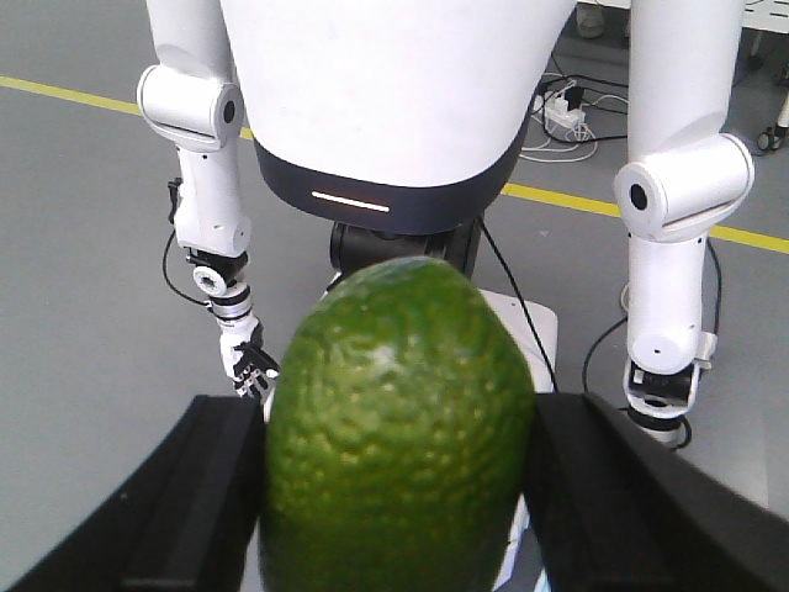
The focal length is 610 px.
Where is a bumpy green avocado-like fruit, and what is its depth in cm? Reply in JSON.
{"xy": [401, 419], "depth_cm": 10.0}
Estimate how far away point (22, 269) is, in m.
1.662
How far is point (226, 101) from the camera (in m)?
0.673
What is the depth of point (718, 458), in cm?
124.2
